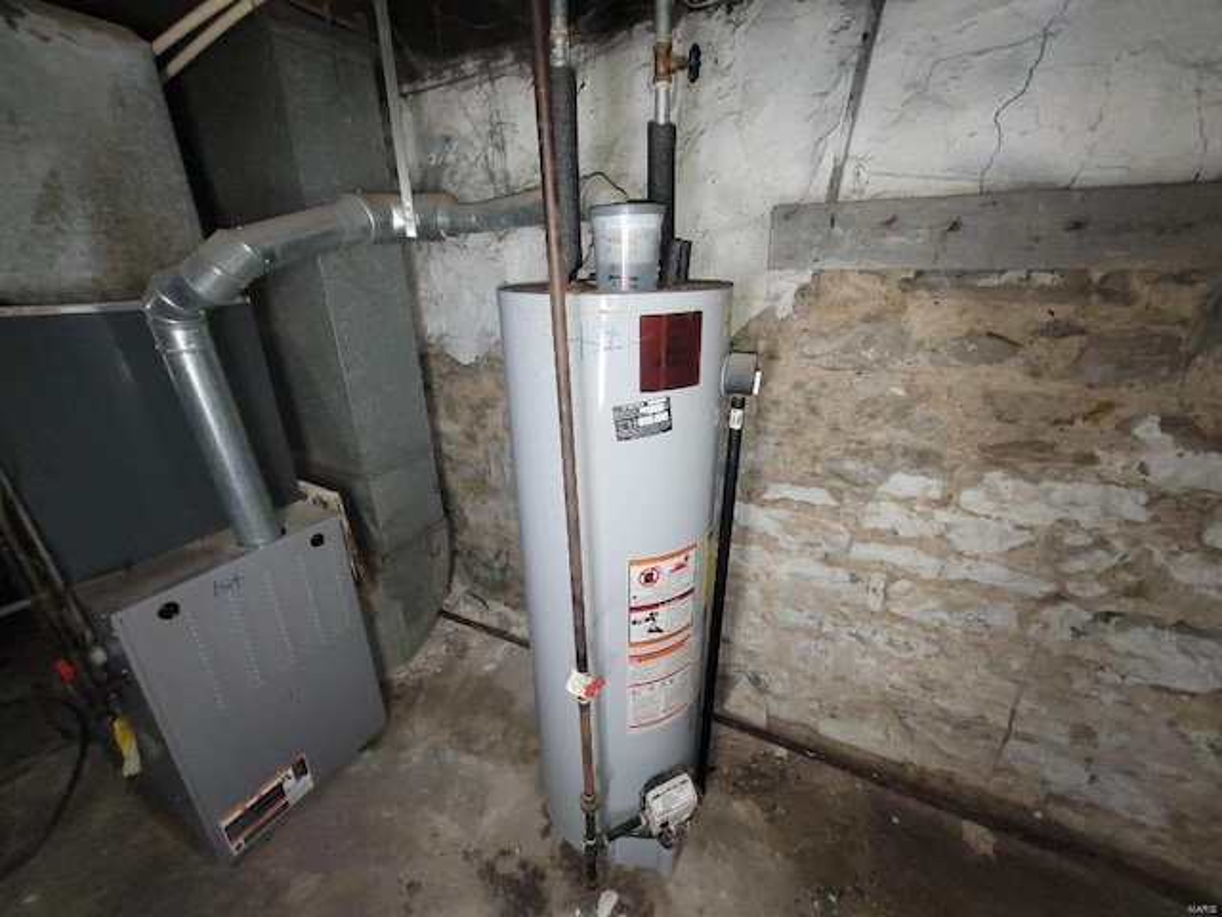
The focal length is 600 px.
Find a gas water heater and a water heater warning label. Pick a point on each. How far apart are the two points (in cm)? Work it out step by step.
Gas water heater: pixel (619, 539), depth ~ 138.3 cm
Water heater warning label: pixel (659, 637), depth ~ 150.2 cm
Gap in the image plane ~ 28.0 cm
Depth gap = 150.2 - 138.3 = 11.9 cm
Total distance = sqrt(gap in the image plane**2 + depth gap**2) = sqrt(28.0**2 + 11.9**2) = 30.4 cm
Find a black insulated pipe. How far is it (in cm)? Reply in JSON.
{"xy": [568, 165], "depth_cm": 140.5}
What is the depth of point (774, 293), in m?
1.650
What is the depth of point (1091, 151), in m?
1.307
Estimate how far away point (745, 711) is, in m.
2.168
